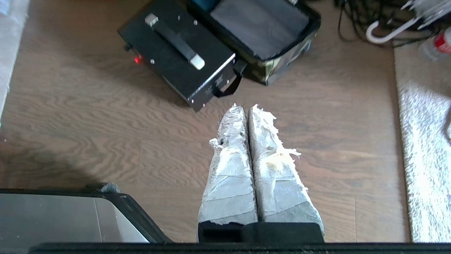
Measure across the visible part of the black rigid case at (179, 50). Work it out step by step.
Real size: about 31.6 cm
Endpoints: (138, 12), (227, 95)
Size in the image = sqrt((227 - 138)^2 + (95 - 12)^2) = 122 px
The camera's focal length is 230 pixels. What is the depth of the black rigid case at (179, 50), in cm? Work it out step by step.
Depth = focal length * real size / size in the image = 230 * 31.6 / 122 = 59.6 cm
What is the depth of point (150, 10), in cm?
58.6
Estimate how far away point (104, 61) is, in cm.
72.4
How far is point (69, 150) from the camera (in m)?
0.675
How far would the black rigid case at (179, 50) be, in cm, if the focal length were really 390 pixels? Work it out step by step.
Depth = focal length * real size / size in the image = 390 * 31.6 / 122 = 101.0 cm
